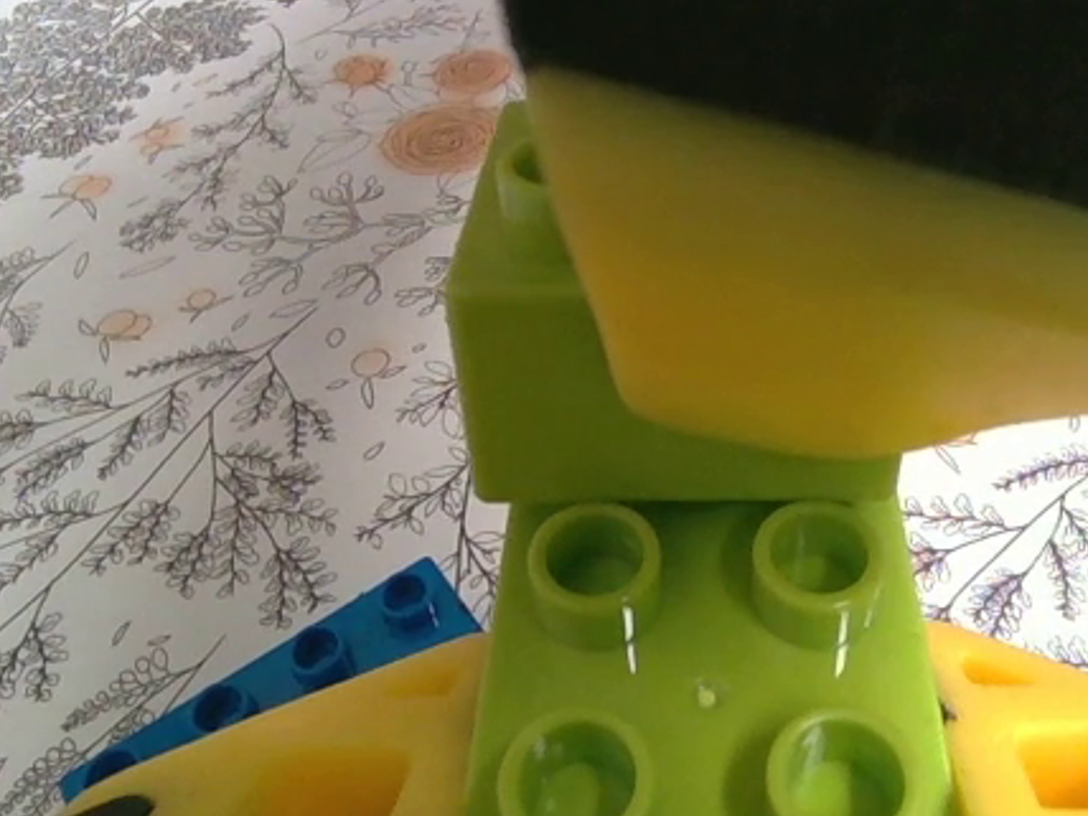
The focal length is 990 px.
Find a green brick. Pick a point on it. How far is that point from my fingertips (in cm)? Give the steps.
Where the fingertips would meet: at (706, 681), depth ≈ 9.4 cm
Green brick: at (710, 748), depth ≈ 6.3 cm
Ahead = object depth - fingertip depth = 6.3 - 9.4 = -3.1 cm
Right of the fingertips ≈ 0.0 cm
Down from the fingertips ≈ -0.7 cm
Distance = sqrt(ahead^2 + right^2 + down^2) = sqrt((-3.1)^2 + 0.0^2 + (-0.7)^2) = 3.2 cm
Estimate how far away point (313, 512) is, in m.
0.206
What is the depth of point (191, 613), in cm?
18.9
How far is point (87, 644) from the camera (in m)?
0.185
